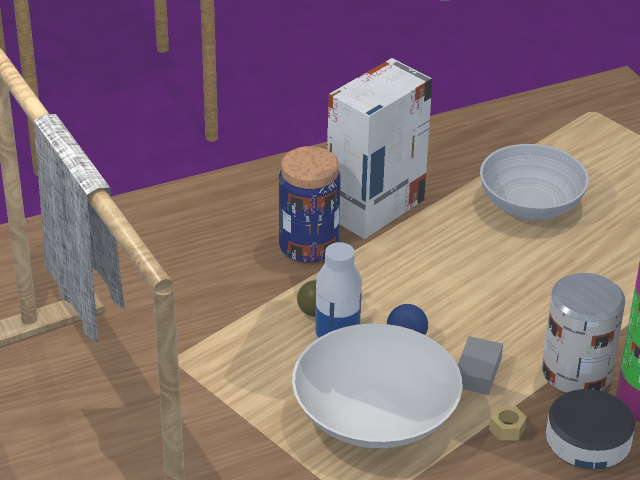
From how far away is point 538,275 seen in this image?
6.065 ft

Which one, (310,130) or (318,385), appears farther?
(310,130)

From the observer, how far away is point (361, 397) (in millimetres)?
1686

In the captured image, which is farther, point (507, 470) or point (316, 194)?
point (316, 194)

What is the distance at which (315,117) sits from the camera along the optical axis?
3.653 metres

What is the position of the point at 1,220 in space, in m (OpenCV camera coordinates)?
(-0.649, -0.040, 3.350)

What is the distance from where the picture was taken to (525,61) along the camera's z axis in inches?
151.36

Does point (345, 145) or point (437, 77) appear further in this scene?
point (437, 77)

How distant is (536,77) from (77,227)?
8.194 ft

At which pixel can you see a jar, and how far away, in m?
[308,203], 1.801 m

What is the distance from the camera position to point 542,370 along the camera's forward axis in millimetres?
1719

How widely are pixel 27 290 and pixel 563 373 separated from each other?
0.564 meters

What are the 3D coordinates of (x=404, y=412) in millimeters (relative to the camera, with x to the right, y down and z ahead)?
(86, 175, 1670)

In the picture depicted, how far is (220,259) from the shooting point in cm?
186.3

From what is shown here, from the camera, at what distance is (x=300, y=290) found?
1774 millimetres

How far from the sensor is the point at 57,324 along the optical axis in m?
1.765

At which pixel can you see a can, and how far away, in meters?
[582, 332], 1.641 meters

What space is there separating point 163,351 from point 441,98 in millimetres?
2462

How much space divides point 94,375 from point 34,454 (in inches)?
4.84
